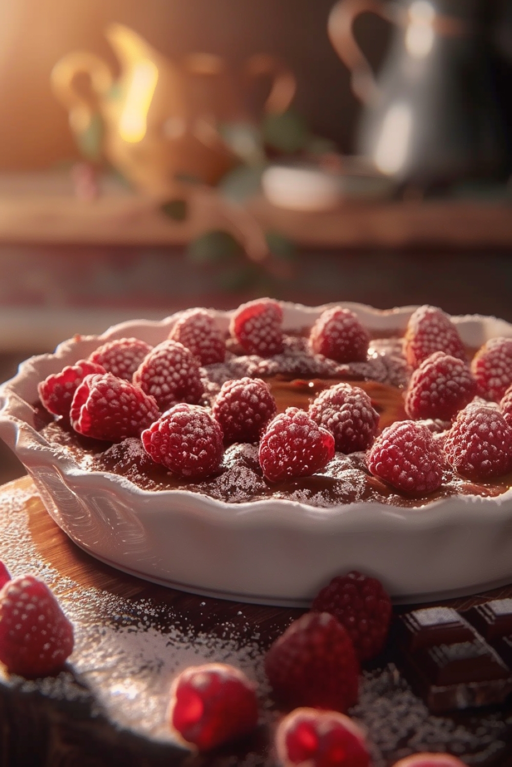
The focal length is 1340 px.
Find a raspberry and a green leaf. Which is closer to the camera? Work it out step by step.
Raspberry: at (314, 664), depth ≈ 31.7 cm
Green leaf: at (214, 248), depth ≈ 65.8 cm
Depths: 31.7 < 65.8
Closer to the camera: raspberry
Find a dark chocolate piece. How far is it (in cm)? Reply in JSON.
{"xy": [433, 628], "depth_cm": 32.8}
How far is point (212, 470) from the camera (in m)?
0.364
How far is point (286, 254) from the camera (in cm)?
65.6
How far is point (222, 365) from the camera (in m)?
0.434
